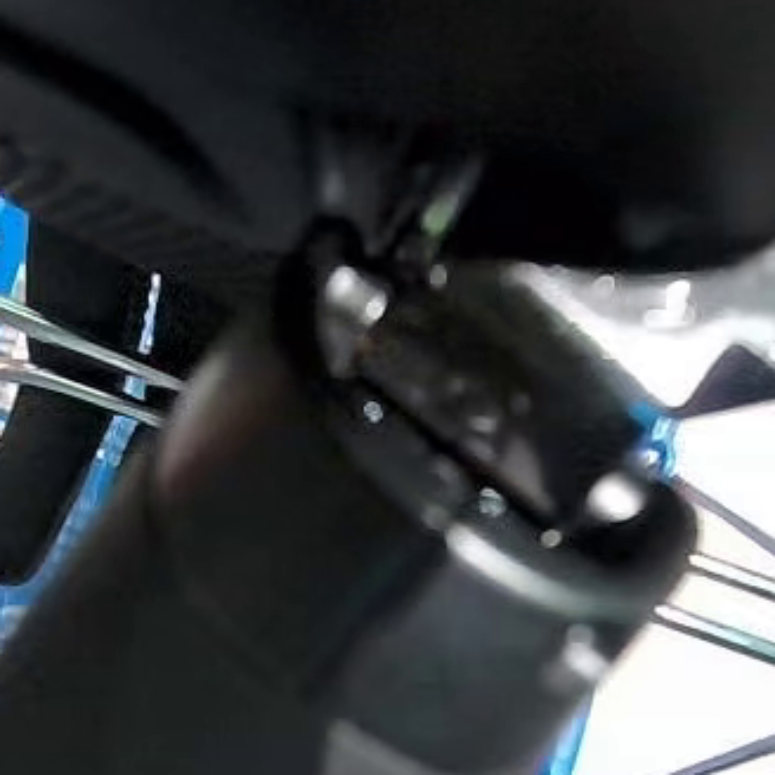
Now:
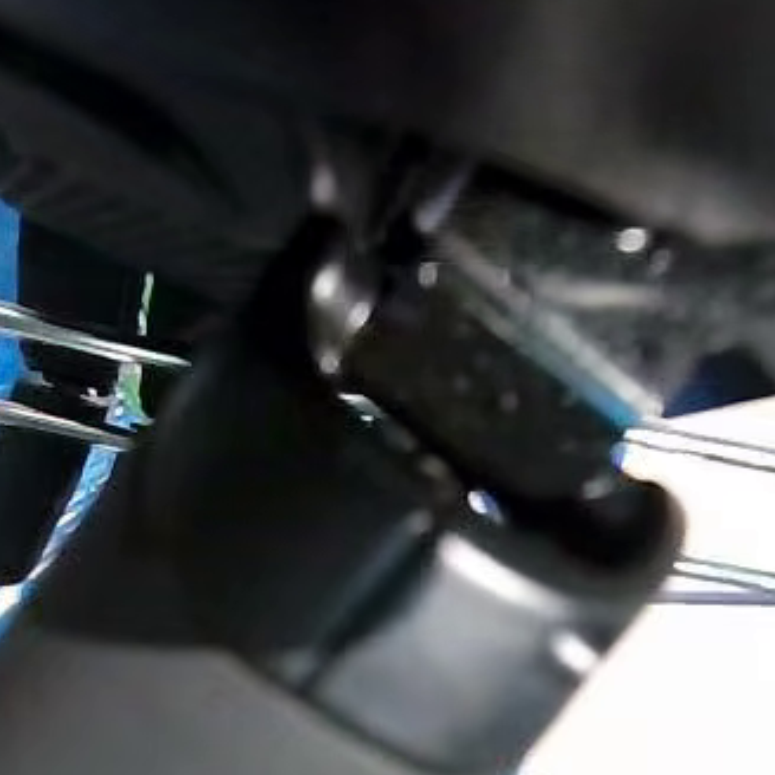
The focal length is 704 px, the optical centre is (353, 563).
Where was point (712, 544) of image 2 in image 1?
[707, 749]
